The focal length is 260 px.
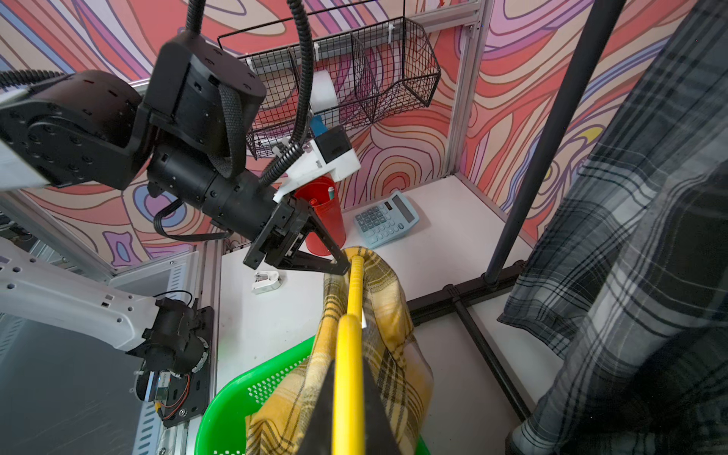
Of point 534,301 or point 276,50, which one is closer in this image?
point 534,301

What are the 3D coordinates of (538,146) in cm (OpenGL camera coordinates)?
(22.7, 9.1, -30.8)

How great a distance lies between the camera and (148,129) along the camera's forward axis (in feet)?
0.646

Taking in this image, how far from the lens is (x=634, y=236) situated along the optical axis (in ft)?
0.544

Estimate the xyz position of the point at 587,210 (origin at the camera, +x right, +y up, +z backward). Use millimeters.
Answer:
(276, 19, -297)

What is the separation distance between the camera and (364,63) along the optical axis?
0.545 m

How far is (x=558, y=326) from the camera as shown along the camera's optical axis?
41.2cm

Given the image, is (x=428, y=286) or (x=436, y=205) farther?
(x=436, y=205)

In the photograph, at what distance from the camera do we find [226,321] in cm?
55.0

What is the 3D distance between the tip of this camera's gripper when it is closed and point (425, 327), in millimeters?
440

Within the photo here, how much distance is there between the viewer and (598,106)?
0.434m

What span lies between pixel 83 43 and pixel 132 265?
49.4 cm

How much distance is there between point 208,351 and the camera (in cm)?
49.9

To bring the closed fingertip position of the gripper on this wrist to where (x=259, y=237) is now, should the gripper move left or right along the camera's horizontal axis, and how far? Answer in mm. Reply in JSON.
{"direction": "left", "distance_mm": 90}

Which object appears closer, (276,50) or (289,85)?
(276,50)

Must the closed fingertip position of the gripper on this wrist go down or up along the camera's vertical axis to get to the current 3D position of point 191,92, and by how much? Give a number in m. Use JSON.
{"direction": "up", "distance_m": 0.143}

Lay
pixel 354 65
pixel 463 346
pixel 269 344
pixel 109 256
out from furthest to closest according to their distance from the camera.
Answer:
pixel 109 256, pixel 354 65, pixel 269 344, pixel 463 346

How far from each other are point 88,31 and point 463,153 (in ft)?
2.792

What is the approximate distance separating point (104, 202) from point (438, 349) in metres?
0.763

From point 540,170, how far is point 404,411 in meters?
0.310

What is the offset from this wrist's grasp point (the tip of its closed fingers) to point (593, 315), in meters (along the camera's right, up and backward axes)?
(0.172, -0.009, -0.091)

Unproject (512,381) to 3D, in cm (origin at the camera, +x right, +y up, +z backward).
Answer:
(26.4, -23.6, -41.7)

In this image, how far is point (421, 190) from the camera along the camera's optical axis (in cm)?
75.1

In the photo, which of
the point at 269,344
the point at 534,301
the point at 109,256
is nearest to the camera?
the point at 534,301

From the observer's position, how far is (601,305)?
0.588 feet

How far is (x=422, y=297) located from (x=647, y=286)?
0.365m

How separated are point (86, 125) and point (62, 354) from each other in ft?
2.098
